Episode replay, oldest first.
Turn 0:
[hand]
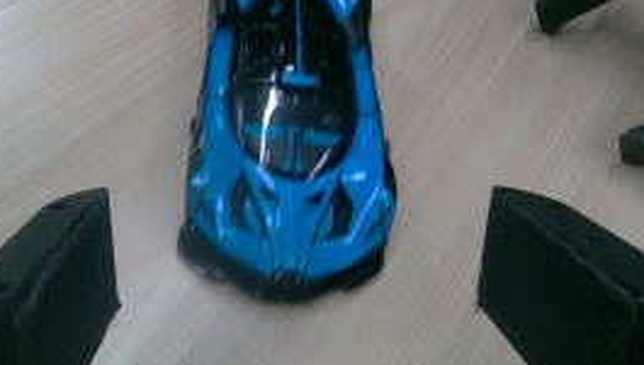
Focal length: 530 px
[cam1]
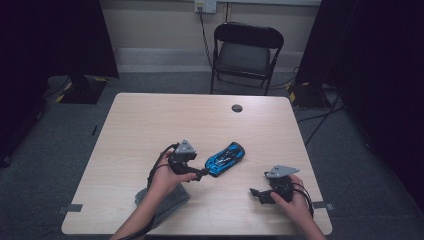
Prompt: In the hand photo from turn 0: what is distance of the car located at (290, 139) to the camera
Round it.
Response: approximately 17 cm

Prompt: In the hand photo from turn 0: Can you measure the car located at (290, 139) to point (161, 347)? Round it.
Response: approximately 7 cm

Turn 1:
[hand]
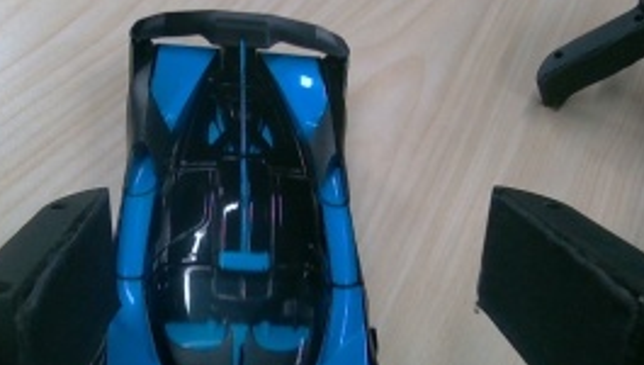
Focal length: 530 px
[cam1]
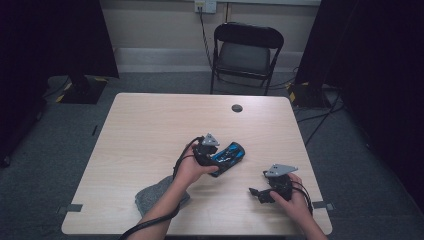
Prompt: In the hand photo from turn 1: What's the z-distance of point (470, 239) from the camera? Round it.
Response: approximately 18 cm

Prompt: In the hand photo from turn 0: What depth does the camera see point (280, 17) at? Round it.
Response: approximately 20 cm

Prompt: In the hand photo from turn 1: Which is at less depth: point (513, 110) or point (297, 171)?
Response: point (297, 171)

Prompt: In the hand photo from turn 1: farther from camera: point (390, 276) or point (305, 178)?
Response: point (390, 276)

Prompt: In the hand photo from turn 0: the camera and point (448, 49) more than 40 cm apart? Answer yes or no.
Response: no

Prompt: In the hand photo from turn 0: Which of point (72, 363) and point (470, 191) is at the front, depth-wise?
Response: point (72, 363)

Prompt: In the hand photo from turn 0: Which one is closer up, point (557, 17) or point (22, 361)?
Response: point (22, 361)

